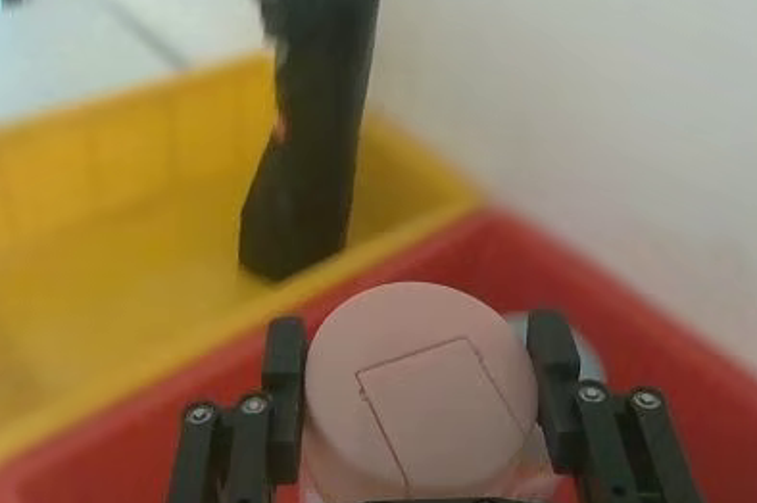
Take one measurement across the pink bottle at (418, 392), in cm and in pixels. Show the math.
True size ≈ 4.9 cm
Edges: (306, 400), (536, 384)
Size in pixels = √((536 − 306)² + (400 − 384)²) = 231 px
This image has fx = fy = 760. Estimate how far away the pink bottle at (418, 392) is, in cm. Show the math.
Distance = focal length × true size ÷ size in pixels = 760 × 4.9 ÷ 231 = 16.1 cm
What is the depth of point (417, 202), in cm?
37.6
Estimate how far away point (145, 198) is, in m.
0.434
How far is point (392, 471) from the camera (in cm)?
14.9
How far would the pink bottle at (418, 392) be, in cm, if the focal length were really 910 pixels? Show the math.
Distance = focal length × true size ÷ size in pixels = 910 × 4.9 ÷ 231 = 19.3 cm
